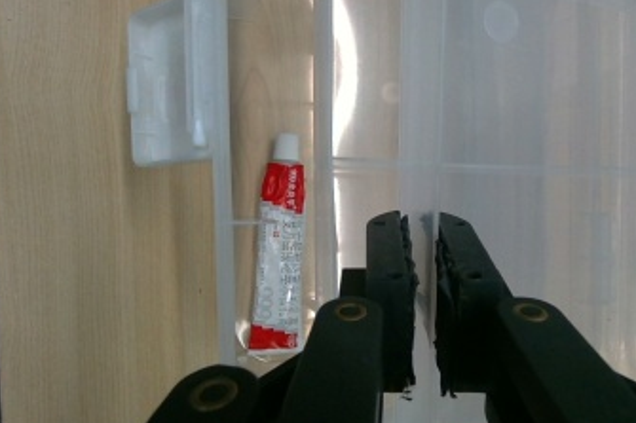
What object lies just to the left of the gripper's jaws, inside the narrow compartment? It is a small squeeze tube with a white cap.
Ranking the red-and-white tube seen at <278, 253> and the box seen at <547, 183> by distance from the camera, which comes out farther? red-and-white tube
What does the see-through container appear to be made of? It appears to be made of clear plastic.
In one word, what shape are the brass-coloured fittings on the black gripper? Round
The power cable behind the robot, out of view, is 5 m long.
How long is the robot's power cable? 5 m
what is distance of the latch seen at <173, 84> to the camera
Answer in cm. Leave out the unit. 17.3
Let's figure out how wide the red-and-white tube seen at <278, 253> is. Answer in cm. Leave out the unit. 2.3
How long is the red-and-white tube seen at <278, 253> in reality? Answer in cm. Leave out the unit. 11.4
